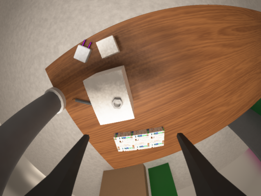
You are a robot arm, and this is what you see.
[request] From the camera's viewpoint, is the nut at (x=116, y=106) closer in than the pencil at (x=82, y=101)? Yes or no?
[reply] Yes
[request] Compute the norm of the vector from the box at (x=107, y=92) to the nut at (x=116, y=106). (in inches)
[reply] About 1.2 inches
[request] How far back from the lens is pixel (x=27, y=56), in inches?
[reply] About 40.4 inches
